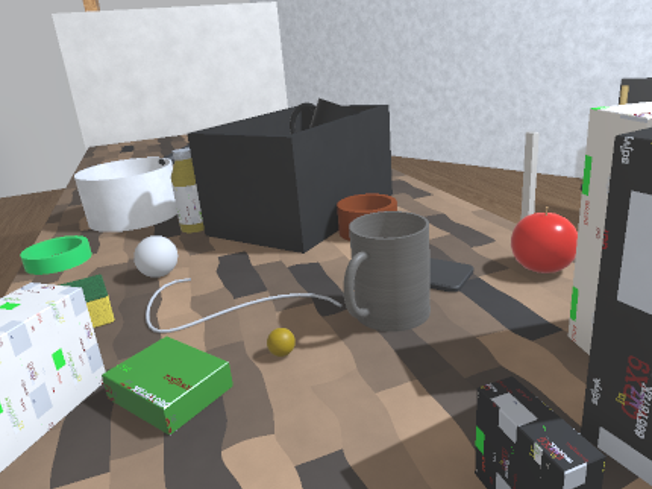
distance from the box @ (539,471) to the pot @ (128,195):
30.7 in.
point (68,222) depth:
38.0 in.
the pot @ (128,195) camera distance:
34.2 in.
